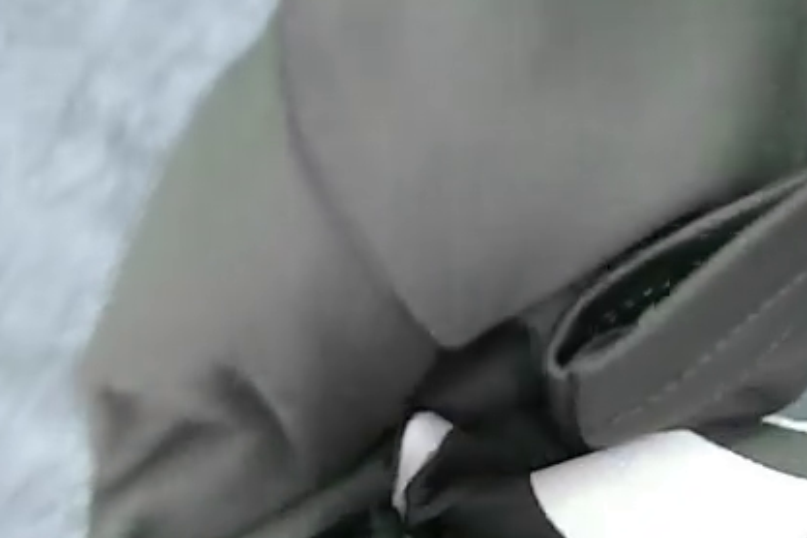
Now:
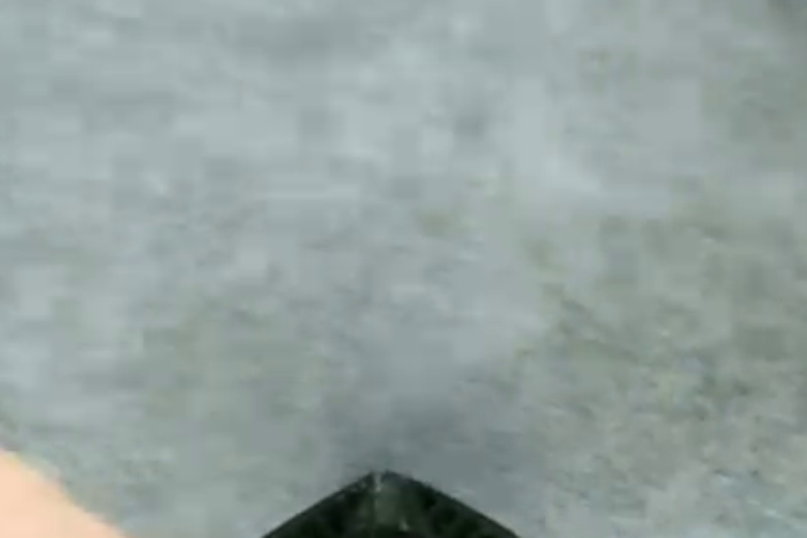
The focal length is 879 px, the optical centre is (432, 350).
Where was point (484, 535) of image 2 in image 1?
on the gripper
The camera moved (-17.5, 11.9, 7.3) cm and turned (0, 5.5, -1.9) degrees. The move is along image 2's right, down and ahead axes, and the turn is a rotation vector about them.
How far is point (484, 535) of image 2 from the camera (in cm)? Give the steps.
Same point in image 1: it moves with the camera, so can't triangulate
Estimated depth ≈ 10.9 cm
